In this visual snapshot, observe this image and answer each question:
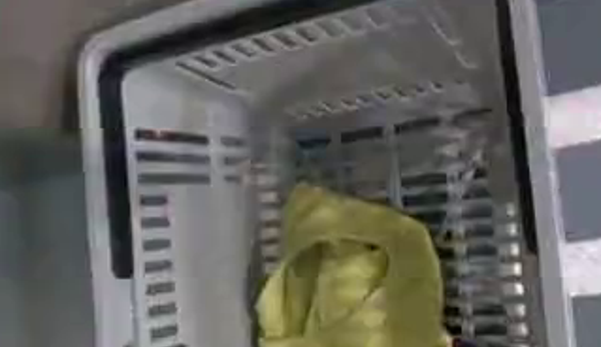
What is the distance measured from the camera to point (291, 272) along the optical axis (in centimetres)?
55.6

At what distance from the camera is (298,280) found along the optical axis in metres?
0.557

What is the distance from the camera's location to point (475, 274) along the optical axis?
1.743 ft

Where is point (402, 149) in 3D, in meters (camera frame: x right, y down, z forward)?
(0.092, -0.020, 0.568)

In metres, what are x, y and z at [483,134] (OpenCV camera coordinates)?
(0.156, -0.032, 0.534)

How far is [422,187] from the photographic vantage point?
0.559 meters

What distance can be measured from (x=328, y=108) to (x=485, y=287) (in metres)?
0.214

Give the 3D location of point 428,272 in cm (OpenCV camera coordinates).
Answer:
(10.5, 8.2, 50.8)

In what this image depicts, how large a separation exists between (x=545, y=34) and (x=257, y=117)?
0.846 feet

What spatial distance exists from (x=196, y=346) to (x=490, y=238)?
0.262 m

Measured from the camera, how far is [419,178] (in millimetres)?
560

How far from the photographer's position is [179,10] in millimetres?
406

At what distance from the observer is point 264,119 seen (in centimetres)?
59.4

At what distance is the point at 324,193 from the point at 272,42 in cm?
17.7

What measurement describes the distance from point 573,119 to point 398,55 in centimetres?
16.0

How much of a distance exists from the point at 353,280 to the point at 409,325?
59 mm

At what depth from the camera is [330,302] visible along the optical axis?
52.5 cm

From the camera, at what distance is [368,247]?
0.532 m
